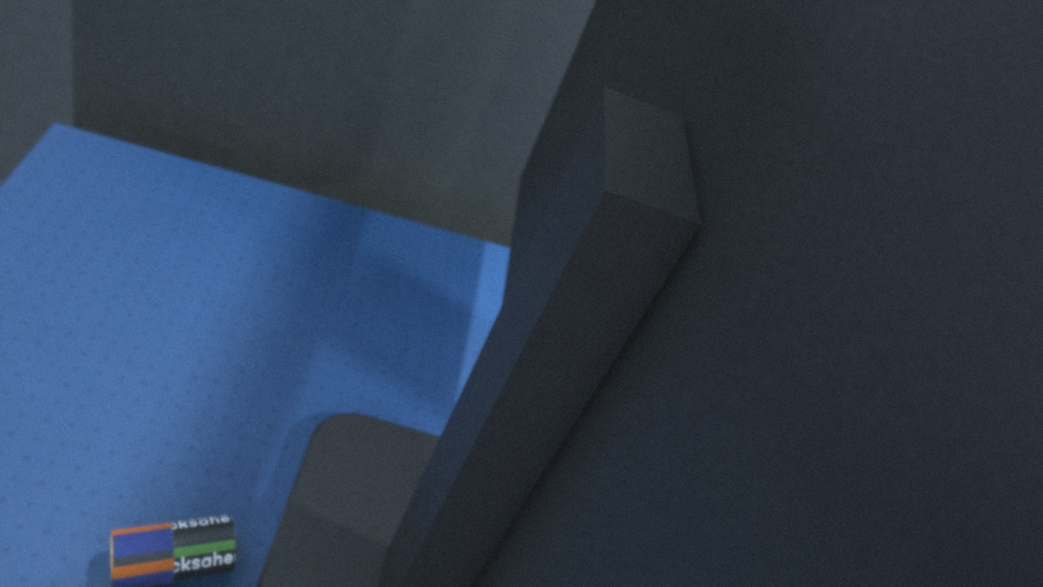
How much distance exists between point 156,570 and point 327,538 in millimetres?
79

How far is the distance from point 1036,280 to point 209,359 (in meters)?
0.44

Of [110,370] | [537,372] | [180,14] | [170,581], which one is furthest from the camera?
[180,14]

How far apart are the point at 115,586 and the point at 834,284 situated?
33.2 centimetres

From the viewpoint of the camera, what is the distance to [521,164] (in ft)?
2.13

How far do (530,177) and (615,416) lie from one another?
1.097ft

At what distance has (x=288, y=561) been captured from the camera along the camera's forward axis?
0.38 meters

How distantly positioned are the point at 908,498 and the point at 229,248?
49.4cm

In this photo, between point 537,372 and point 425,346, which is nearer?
point 537,372

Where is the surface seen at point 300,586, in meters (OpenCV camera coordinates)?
(-0.103, 0.137, 0.370)

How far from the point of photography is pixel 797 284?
140 millimetres

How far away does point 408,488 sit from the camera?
42.8 cm

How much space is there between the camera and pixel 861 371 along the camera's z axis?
11.4 cm

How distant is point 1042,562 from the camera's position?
7.7 cm

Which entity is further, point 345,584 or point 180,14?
point 180,14

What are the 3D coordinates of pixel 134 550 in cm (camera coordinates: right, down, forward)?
(-16.7, 11.1, 34.0)

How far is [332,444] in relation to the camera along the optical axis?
1.416ft

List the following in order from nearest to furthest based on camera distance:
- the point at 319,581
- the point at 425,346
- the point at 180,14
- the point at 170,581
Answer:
the point at 170,581 → the point at 319,581 → the point at 425,346 → the point at 180,14

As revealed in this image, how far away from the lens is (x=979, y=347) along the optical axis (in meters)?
0.09

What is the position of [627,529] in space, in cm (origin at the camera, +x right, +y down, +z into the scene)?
(2.4, 5.3, 17.9)

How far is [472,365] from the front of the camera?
52.5 centimetres
